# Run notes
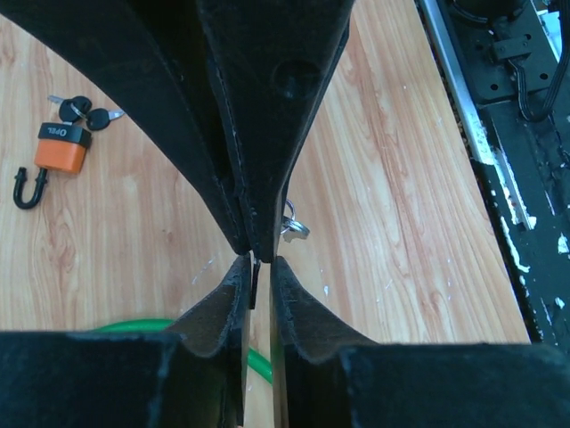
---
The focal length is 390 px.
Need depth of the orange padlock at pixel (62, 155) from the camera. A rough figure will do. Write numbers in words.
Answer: three hundred forty-three millimetres
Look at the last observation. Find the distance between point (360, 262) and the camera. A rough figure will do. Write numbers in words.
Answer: three hundred twelve millimetres
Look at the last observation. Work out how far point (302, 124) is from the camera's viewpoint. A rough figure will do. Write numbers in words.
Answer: seventy-four millimetres
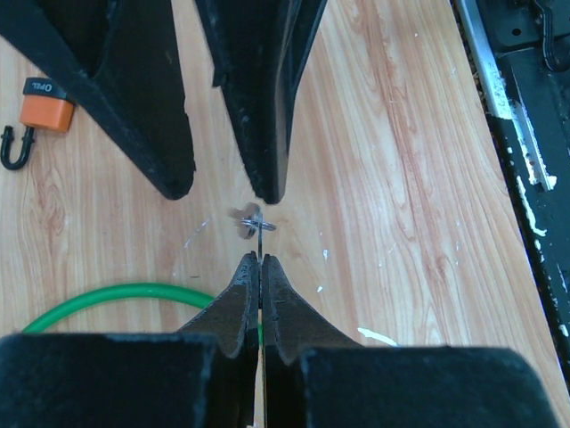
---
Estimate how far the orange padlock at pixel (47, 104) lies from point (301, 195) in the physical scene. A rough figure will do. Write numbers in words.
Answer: two hundred thirty-six millimetres
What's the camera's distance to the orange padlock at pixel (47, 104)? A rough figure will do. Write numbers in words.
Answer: three hundred twenty-four millimetres
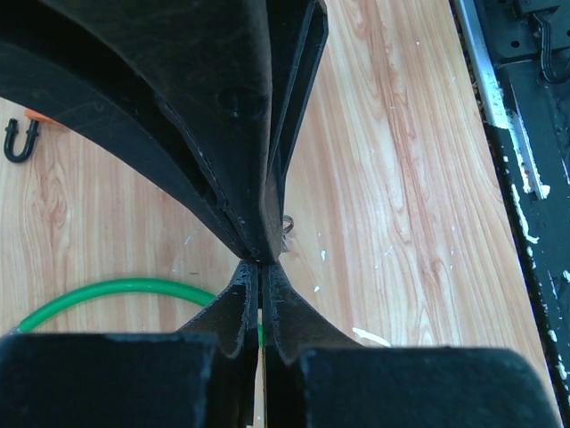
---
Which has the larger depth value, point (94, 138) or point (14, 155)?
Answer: point (14, 155)
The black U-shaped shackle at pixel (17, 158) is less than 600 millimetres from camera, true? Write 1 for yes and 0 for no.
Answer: 1
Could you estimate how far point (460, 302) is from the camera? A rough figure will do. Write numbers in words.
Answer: two hundred eighty-one millimetres
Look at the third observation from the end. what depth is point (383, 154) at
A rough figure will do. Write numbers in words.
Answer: three hundred thirty-four millimetres
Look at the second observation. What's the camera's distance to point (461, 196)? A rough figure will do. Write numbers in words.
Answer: two hundred eighty-eight millimetres
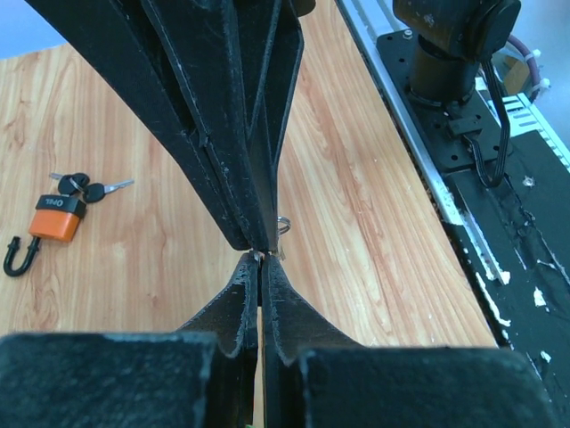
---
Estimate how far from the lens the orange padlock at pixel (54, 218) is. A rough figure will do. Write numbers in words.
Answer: three hundred sixty-two millimetres
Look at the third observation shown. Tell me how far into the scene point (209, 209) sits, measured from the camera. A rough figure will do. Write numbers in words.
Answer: ninety-nine millimetres
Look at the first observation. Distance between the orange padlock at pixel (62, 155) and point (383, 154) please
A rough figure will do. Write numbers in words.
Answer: two hundred eighty-eight millimetres
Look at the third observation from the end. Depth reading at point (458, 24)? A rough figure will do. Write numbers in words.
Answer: three hundred nineteen millimetres
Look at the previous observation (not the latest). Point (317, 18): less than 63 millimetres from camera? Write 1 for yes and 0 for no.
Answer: 0
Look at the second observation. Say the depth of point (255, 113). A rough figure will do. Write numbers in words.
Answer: seventy-six millimetres
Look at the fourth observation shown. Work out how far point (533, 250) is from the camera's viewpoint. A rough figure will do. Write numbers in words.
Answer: three hundred twenty-five millimetres
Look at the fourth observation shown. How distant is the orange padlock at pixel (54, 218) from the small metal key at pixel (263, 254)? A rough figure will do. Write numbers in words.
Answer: three hundred fifteen millimetres
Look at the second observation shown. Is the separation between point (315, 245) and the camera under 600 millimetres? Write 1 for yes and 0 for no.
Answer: 1
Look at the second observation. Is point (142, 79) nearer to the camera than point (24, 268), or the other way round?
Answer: point (142, 79)
